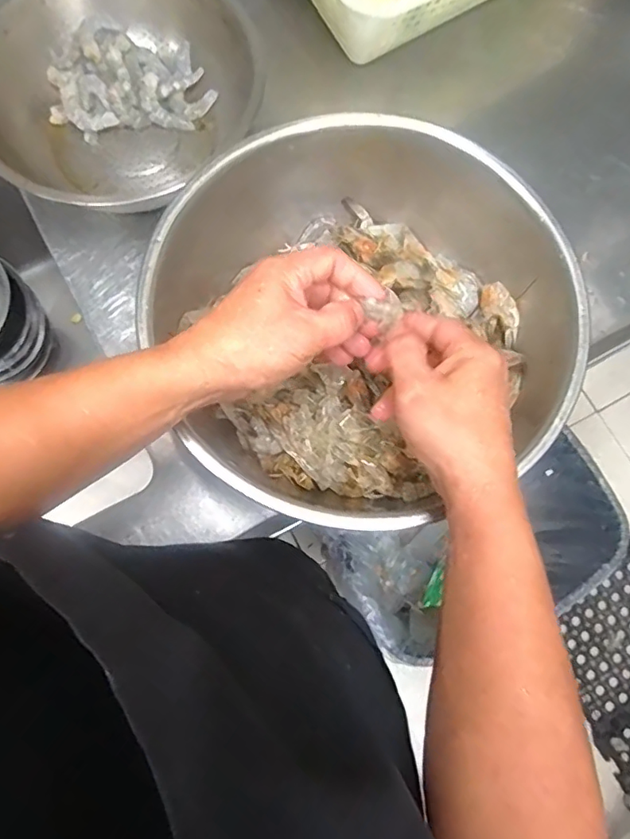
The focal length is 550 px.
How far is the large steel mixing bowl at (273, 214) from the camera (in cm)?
46.9
